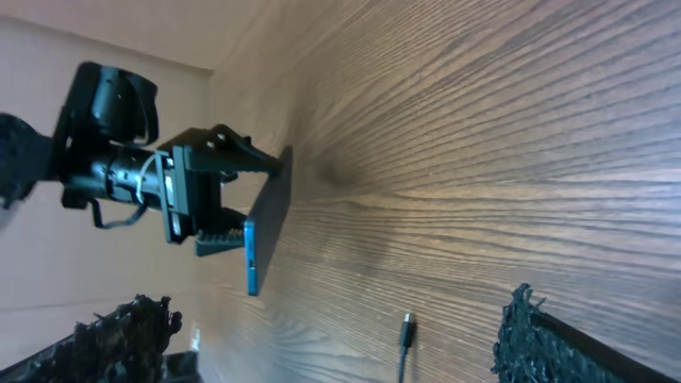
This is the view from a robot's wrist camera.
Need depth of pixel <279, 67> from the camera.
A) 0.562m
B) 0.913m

A

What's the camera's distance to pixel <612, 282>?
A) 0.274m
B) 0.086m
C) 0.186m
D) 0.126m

C

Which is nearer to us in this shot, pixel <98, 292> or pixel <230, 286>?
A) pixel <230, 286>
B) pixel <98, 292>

A

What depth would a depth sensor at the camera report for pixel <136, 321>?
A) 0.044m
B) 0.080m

B

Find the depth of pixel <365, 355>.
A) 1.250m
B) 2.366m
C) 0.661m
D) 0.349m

D

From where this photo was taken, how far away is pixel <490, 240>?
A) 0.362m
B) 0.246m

B

